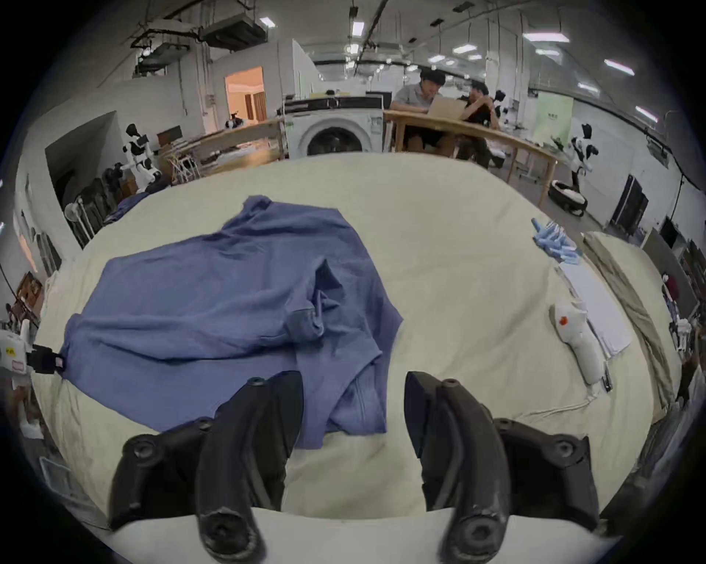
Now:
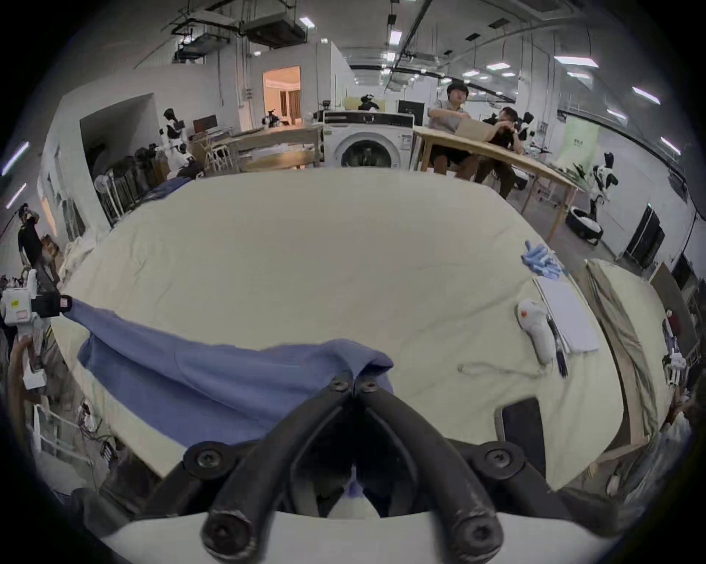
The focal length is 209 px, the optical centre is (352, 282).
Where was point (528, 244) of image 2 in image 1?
[535, 222]
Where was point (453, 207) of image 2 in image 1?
[442, 186]
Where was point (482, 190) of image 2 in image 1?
[470, 167]
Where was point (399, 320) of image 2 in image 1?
[400, 368]
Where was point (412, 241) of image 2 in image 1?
[401, 232]
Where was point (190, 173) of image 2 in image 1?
[157, 188]
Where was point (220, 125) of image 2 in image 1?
[186, 135]
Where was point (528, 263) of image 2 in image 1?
[543, 246]
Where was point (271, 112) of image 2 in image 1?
[235, 115]
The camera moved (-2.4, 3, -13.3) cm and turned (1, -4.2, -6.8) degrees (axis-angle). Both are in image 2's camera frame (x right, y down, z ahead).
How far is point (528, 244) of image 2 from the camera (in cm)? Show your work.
Same point in image 1: (535, 222)
Lens distortion: too large to triangulate
Estimated depth: about 49.0 cm
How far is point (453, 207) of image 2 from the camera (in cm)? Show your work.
Same point in image 1: (442, 186)
Lens distortion: too large to triangulate
Estimated depth: about 60.8 cm
